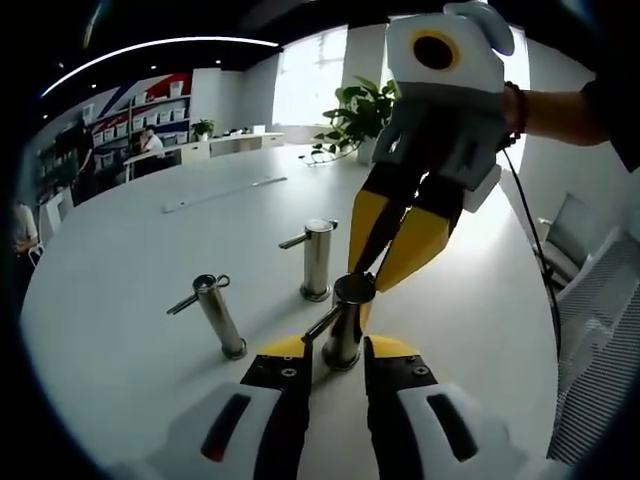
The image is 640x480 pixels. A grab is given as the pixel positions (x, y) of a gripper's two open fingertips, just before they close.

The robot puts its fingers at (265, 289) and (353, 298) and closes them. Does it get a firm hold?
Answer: No

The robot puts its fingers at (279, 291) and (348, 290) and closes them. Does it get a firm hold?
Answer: No

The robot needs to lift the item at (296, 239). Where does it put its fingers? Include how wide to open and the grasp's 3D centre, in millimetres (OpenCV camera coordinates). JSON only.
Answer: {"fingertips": [[282, 261], [340, 260]], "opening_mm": 45, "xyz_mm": [-17, 13, 162]}

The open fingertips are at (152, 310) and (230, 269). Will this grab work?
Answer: No

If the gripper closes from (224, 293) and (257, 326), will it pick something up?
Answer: Yes

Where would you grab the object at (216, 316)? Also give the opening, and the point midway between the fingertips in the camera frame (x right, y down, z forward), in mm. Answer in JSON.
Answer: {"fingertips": [[174, 353], [249, 297]], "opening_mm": 62, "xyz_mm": [-70, 46, 101]}

